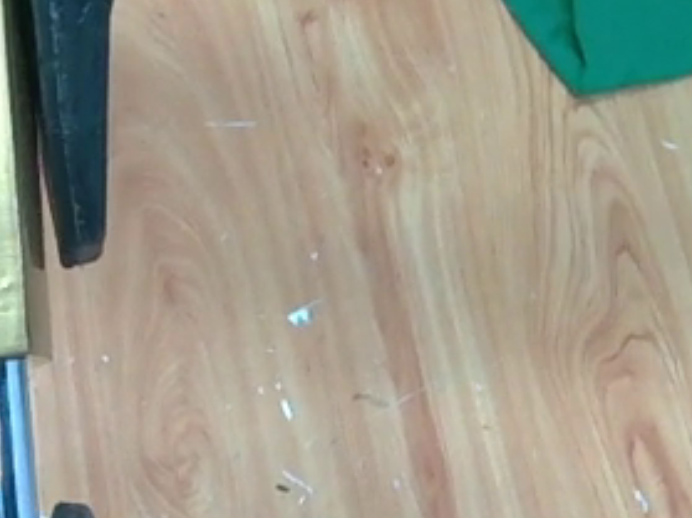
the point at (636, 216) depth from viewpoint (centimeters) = 52.3
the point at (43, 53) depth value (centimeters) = 12.5
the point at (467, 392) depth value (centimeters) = 47.4
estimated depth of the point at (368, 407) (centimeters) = 46.0
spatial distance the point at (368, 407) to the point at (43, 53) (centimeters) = 34.9
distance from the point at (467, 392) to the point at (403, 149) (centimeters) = 11.3
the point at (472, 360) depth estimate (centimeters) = 47.9
